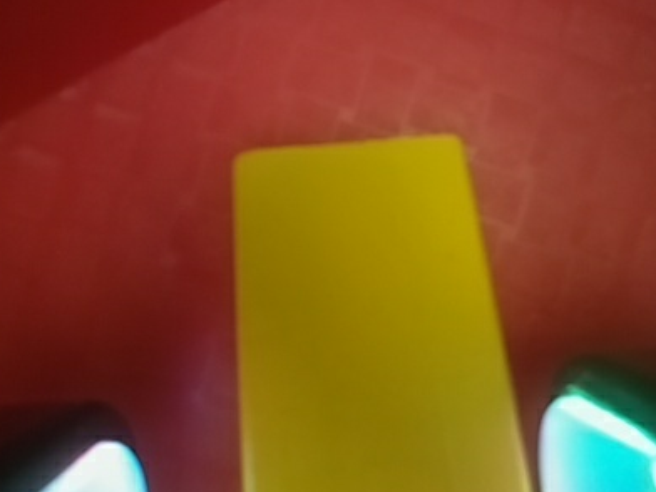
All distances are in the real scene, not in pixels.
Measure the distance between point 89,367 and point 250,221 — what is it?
0.031 meters

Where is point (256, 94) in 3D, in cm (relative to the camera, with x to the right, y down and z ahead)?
(-0.9, -2.0, 7.3)

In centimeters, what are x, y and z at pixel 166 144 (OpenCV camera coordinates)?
(-2.1, -1.3, 7.3)

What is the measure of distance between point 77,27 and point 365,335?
0.168ft

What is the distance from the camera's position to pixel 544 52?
7.2 cm

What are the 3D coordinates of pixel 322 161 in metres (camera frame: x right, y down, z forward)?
(-0.001, -0.010, 0.068)

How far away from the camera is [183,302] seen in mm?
74

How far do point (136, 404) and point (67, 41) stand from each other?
0.156ft

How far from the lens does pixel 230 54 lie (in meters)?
0.072

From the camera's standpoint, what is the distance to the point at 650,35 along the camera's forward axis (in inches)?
2.81

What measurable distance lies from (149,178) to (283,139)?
1.8 cm

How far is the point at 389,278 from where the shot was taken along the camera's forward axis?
0.210 feet

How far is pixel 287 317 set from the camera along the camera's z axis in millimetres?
64

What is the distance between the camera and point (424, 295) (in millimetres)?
63

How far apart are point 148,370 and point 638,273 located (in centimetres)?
6.8

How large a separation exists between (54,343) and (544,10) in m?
0.080

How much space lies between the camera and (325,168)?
0.221ft

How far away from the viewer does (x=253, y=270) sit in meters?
0.065
